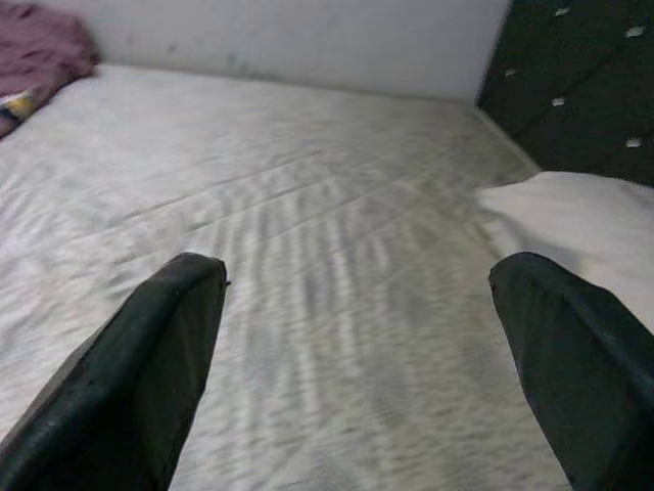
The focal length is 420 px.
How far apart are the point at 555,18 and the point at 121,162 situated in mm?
1092

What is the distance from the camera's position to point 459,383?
0.525 meters

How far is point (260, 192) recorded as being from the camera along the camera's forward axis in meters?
0.810

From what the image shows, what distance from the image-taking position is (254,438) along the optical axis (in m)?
0.432

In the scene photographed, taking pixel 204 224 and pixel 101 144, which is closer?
pixel 204 224

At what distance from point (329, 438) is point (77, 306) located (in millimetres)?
362

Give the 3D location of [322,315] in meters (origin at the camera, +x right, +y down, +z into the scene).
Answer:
(-0.008, 0.105, 0.580)

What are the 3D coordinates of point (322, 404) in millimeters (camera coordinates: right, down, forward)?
(-7, 187, 473)

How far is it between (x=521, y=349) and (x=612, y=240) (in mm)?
572

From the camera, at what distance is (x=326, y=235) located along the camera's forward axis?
0.731 metres

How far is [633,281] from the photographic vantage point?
1.659 ft

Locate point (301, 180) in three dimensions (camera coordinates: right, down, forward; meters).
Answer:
(-0.055, -0.124, 0.871)

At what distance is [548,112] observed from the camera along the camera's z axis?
106.2cm

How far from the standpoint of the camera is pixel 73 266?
59.2 cm

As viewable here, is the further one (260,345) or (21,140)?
(21,140)

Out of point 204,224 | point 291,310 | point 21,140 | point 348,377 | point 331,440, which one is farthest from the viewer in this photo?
point 21,140

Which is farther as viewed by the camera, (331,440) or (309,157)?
(309,157)

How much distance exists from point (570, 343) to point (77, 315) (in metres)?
0.583

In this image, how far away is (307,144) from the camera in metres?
1.008

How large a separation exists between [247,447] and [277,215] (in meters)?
0.421

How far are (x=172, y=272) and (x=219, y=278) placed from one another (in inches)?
0.68

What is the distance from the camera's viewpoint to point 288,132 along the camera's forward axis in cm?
105.3

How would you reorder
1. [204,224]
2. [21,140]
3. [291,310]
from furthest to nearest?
[21,140]
[204,224]
[291,310]
